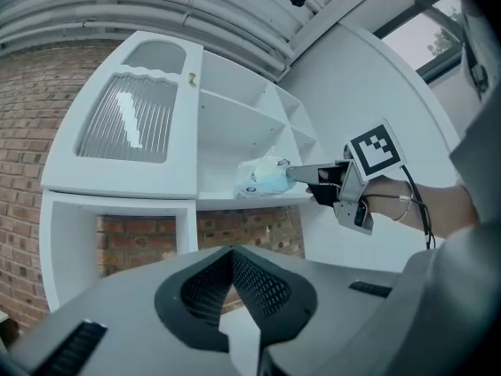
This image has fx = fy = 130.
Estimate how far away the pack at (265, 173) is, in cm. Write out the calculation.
Real size ~ 11.0 cm
Edge pixels: (235, 183), (286, 168)
Size in pixels = sqrt((286 - 235)**2 + (183 - 168)**2) = 53 px
Depth = focal length * real size / size in pixels = 130 * 11.0 / 53 = 27.0 cm
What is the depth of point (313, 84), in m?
0.970
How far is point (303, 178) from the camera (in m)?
0.223
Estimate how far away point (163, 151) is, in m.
0.239
